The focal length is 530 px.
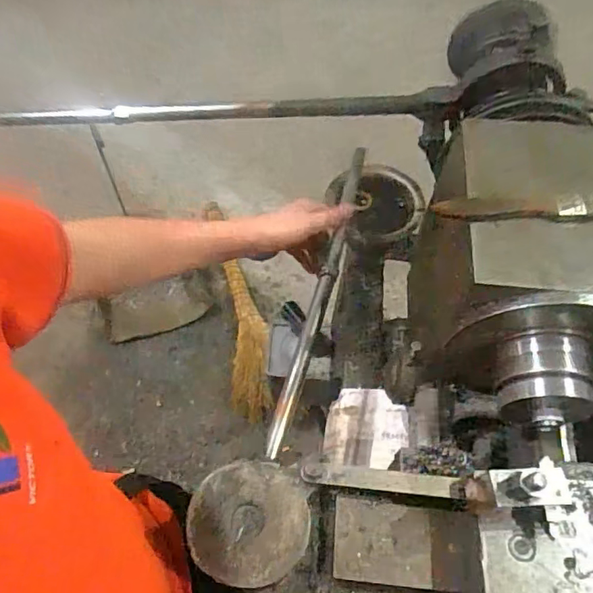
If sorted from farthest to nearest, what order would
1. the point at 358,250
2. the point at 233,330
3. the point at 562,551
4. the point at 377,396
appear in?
the point at 233,330, the point at 358,250, the point at 377,396, the point at 562,551

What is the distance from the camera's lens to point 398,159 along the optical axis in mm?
750

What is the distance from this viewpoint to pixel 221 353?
57.55 inches

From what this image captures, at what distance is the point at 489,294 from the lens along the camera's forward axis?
1.366 feet

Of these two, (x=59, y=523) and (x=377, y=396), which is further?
(x=377, y=396)

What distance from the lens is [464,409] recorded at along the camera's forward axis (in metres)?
0.54

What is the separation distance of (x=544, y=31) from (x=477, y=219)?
256mm

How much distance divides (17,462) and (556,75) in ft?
1.93

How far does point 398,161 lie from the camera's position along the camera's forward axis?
754 millimetres

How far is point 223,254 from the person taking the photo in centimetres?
58.5

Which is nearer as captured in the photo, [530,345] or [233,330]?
[530,345]

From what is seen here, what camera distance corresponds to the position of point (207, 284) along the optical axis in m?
1.63

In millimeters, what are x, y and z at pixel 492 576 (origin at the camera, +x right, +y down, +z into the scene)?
(142, 204, 372)

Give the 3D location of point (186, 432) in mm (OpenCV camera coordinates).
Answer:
(-297, 367, 1370)

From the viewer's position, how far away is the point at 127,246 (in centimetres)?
49.4

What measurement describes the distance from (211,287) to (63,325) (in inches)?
17.43

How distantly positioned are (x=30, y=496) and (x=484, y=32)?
2.219 ft

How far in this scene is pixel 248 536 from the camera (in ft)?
1.32

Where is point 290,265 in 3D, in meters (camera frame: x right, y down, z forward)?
(-0.021, -0.091, 1.636)

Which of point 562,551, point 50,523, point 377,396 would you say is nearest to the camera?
point 50,523

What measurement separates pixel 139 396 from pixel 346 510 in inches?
42.82

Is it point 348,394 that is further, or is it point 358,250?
point 358,250

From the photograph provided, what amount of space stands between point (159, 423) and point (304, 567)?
1.04 metres
